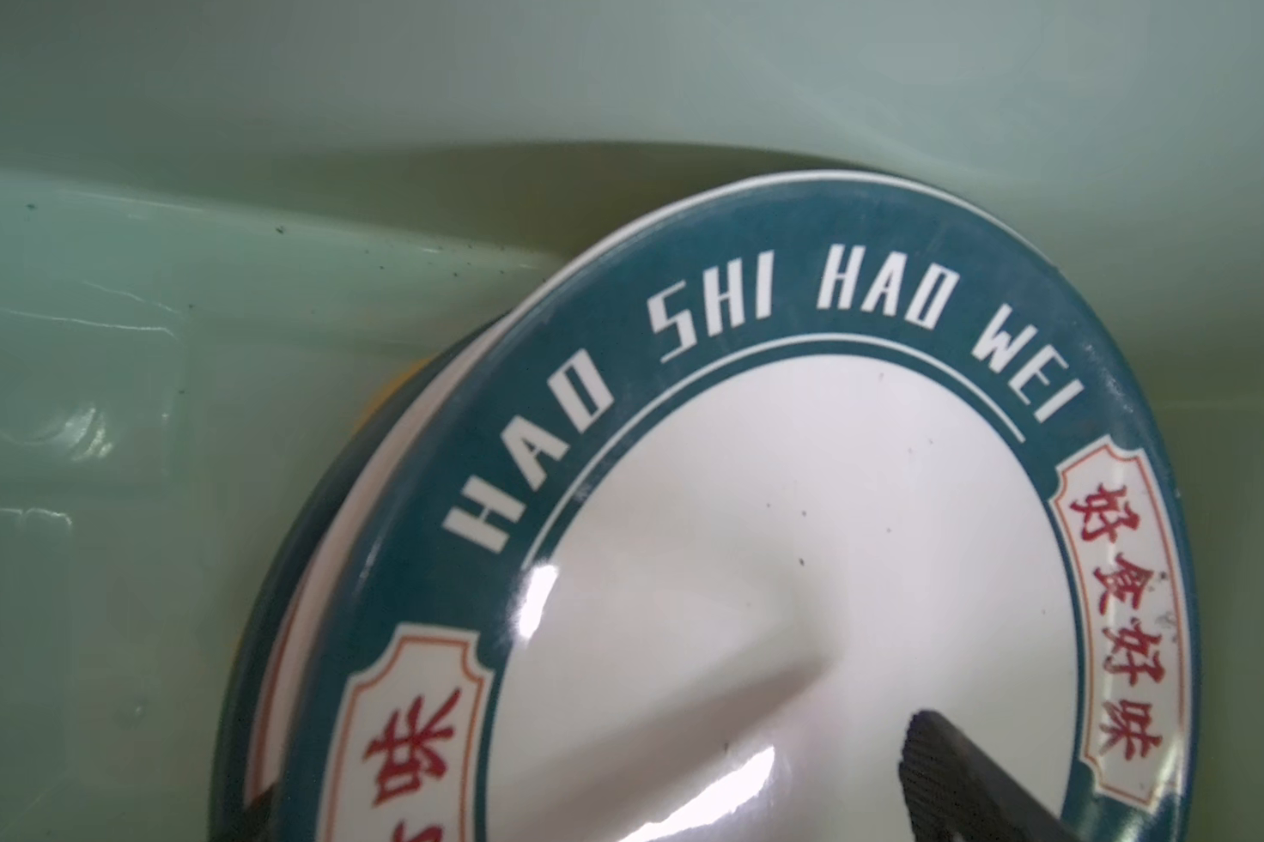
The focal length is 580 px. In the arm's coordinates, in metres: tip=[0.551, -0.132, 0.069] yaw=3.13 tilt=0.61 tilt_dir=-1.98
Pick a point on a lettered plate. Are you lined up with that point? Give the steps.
Lettered plate: at (769, 530)
Where the gripper would land if it went straight down: (639, 743)
Gap right in the image ≈ 0.024 m
Gap up in the image ≈ 0.031 m
Image right, in the arm's axes = (cos(yaw), sin(yaw)) = (cos(3.13), sin(3.13)) = (-1.000, 0.012)
Image up, in the arm's axes = (-sin(yaw), cos(yaw)) = (-0.012, -1.000)
Move = gap right * image right + gap up * image up = 0.024 * (-1.000, 0.012) + 0.031 * (-0.012, -1.000) = (-0.024, -0.031) m
Target = tip + move = (0.551, -0.132) + (-0.024, -0.031) = (0.527, -0.163) m
Distance to move = sqrt((-0.024)^2 + (-0.031)^2) = 0.039 m
Lined up (within 0.02 m)? 0.039 >= 0.02, so no
